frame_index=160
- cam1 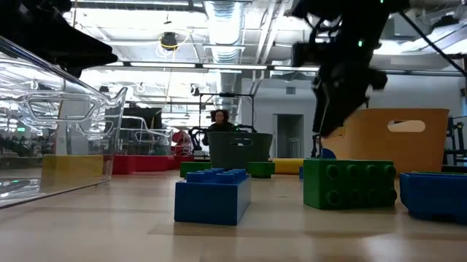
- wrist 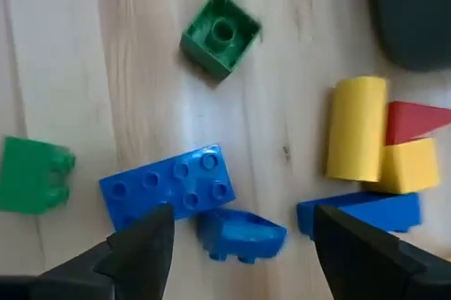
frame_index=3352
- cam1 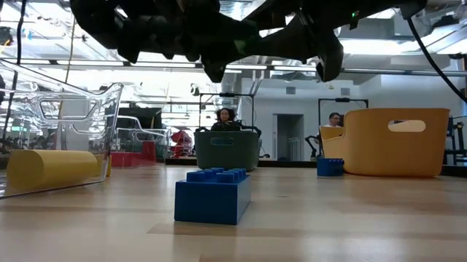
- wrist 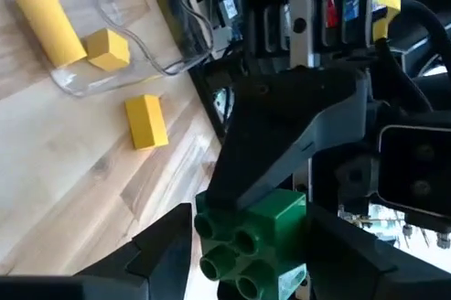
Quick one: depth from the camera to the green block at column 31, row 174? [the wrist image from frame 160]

12cm

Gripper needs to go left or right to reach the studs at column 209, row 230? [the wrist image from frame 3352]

left

